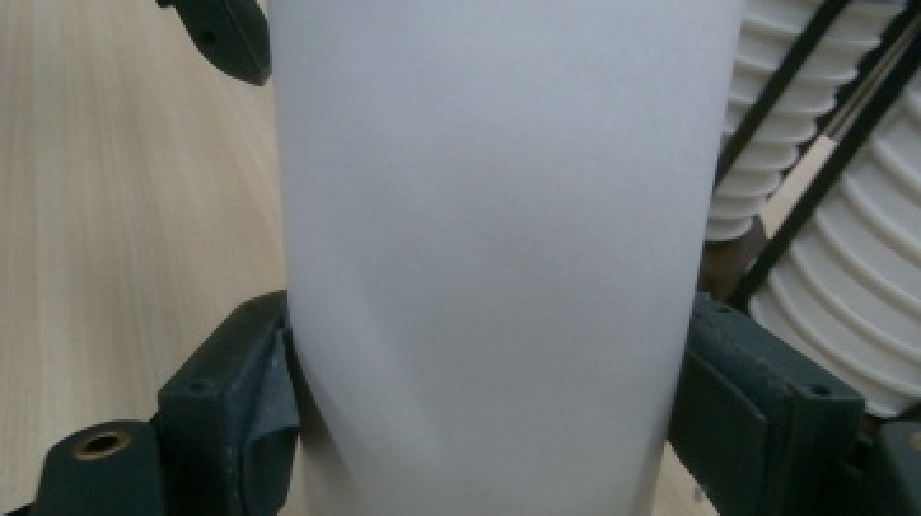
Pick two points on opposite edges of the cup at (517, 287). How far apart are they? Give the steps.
True span ≈ 5.2 cm
Edge pixels: (288, 287), (693, 287)
Apparent span = 693 − 288 = 405 px
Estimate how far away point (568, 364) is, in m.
0.064
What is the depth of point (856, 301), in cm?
17.5
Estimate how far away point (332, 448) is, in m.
0.076
